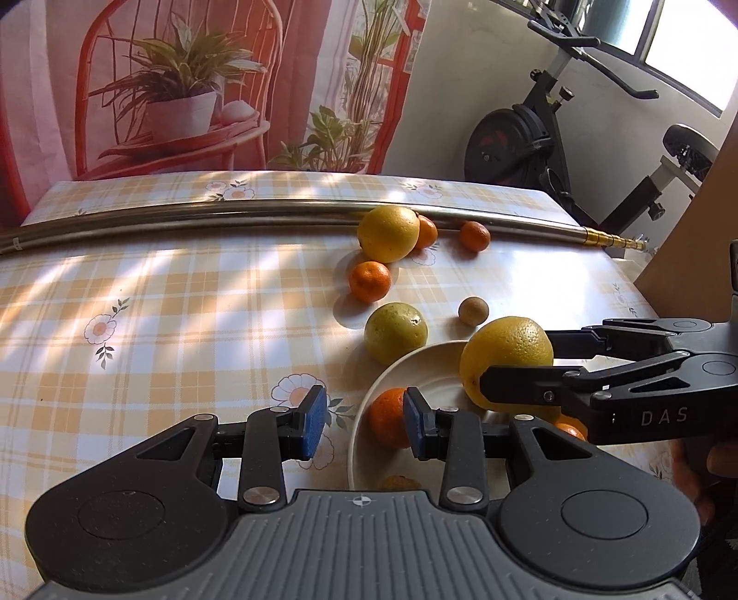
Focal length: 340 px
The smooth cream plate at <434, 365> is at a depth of 247 millimeters.
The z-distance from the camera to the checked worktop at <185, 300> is 260 millimeters.
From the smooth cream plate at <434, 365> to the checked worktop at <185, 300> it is 205 millimeters.
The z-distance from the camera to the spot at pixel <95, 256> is 268 millimeters.
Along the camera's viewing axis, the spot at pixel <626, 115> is 838 millimeters out.
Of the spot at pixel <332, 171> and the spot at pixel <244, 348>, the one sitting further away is the spot at pixel <332, 171>.
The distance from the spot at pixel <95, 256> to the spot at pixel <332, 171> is 753 millimeters.
